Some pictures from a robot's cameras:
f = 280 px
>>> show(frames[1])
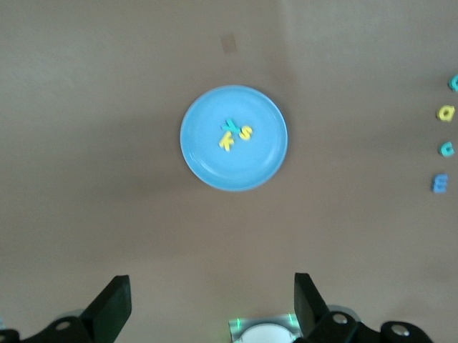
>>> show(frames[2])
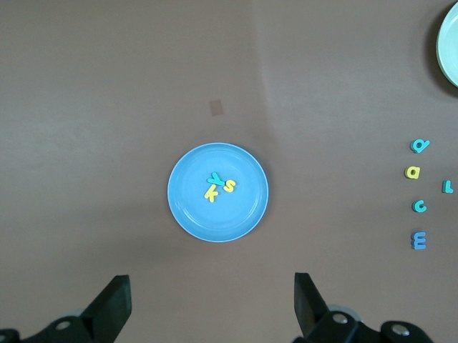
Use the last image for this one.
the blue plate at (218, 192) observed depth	0.561 m
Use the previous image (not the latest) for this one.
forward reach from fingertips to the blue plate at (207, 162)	0.386 m
